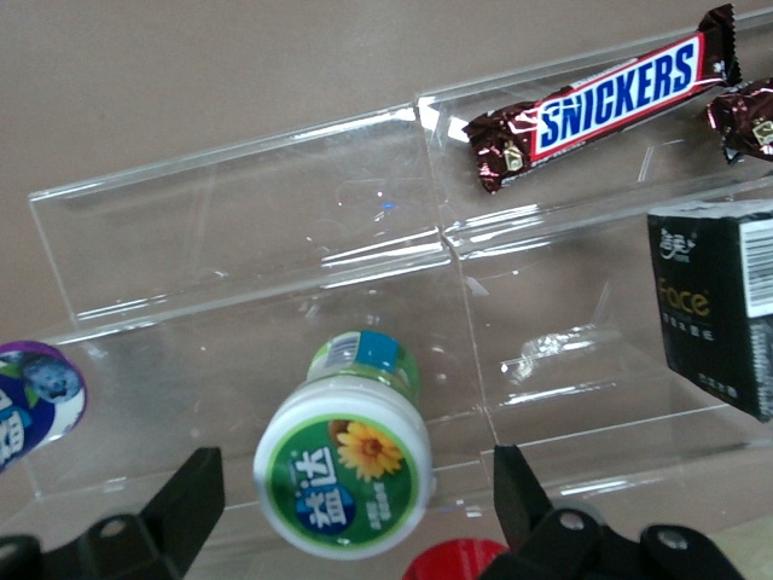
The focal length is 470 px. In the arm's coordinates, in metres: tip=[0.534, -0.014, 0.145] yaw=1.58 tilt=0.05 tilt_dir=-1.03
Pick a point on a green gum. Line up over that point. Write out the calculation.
Green gum: at (346, 445)
Spot straight below the gripper: (362, 450)
Gap right in the picture ≈ -0.003 m
Gap up in the picture ≈ 0.011 m
Picture right, in the arm's axes = (cos(yaw), sin(yaw)) = (cos(1.58), sin(1.58)) = (-0.009, 1.000)
Picture up, in the arm's axes = (-sin(yaw), cos(yaw)) = (-1.000, -0.009)
Move = gap right × picture right + gap up × picture up = -0.003 × (-0.009, 1.000) + 0.011 × (-1.000, -0.009) = (-0.011, -0.003) m
Goal = tip + move = (0.534, -0.014) + (-0.011, -0.003) = (0.523, -0.017) m
Distance to move = √((-0.011)² + (-0.003)²) = 0.011 m
Lined up already (within 0.02 m)? 0.011 < 0.02, so yes
